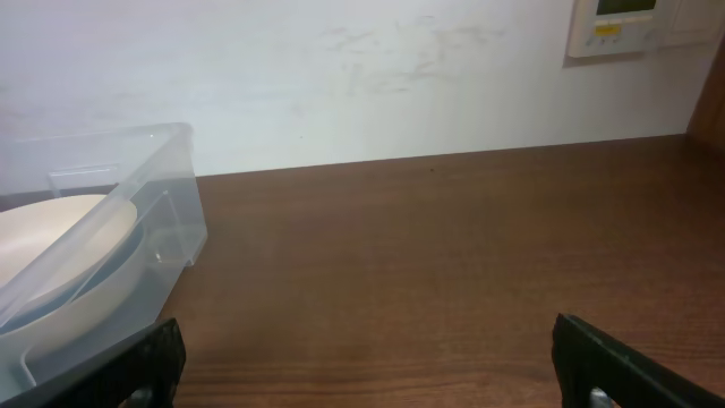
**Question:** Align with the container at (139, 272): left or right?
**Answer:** That's left.

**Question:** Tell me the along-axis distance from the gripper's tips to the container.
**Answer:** 186 mm in the pointing direction.

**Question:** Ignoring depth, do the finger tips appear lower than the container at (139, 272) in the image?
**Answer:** Yes.

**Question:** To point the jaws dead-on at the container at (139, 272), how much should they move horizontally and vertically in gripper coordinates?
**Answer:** Shift 189 mm left and 113 mm down.

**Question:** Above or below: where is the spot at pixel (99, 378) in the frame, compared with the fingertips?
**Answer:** In the frame, the spot at pixel (99, 378) is below the fingertips.

